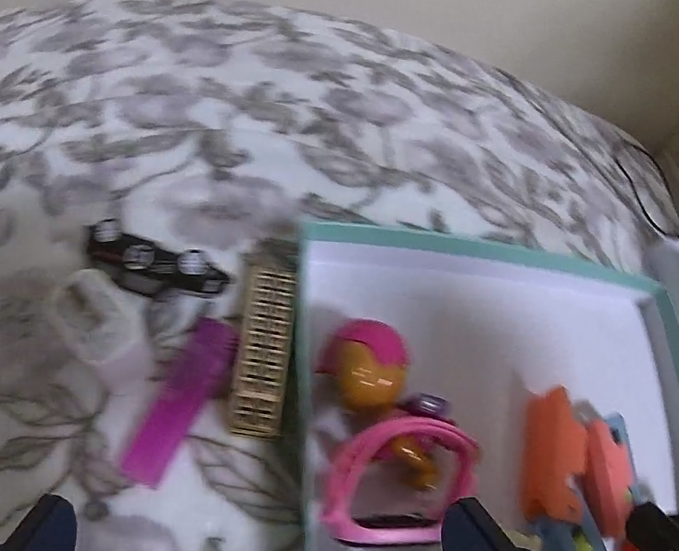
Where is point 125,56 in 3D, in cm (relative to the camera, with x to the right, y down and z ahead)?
(-16.1, -19.0, 30.5)

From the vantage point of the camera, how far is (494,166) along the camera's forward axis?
1.077 ft

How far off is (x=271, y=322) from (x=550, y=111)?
40.5 centimetres

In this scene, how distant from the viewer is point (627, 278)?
0.278 m

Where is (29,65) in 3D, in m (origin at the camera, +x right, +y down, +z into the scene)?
(-0.245, -0.199, 0.284)

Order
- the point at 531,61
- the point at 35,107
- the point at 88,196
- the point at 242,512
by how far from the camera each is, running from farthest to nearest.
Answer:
the point at 531,61
the point at 35,107
the point at 88,196
the point at 242,512

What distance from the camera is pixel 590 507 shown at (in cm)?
19.9

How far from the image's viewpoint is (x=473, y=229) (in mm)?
280

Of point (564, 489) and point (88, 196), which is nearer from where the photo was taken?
point (564, 489)

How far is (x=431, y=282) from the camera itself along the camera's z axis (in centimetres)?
25.0

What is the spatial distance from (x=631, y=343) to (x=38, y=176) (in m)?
0.420

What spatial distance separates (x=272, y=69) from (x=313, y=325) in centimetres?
22.2

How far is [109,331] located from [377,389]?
0.106m

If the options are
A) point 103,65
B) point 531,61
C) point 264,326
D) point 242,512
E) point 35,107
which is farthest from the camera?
point 531,61

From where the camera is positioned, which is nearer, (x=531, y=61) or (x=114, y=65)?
(x=114, y=65)

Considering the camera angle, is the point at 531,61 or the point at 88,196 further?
the point at 531,61

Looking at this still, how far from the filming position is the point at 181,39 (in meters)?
0.330

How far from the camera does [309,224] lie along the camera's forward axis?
0.210 meters

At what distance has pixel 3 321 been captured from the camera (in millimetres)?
176

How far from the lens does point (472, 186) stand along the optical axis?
1.007ft

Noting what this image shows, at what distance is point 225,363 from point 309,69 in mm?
257

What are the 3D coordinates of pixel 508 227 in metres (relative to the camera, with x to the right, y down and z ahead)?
(0.115, -0.036, 0.289)

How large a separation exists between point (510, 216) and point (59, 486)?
0.308m
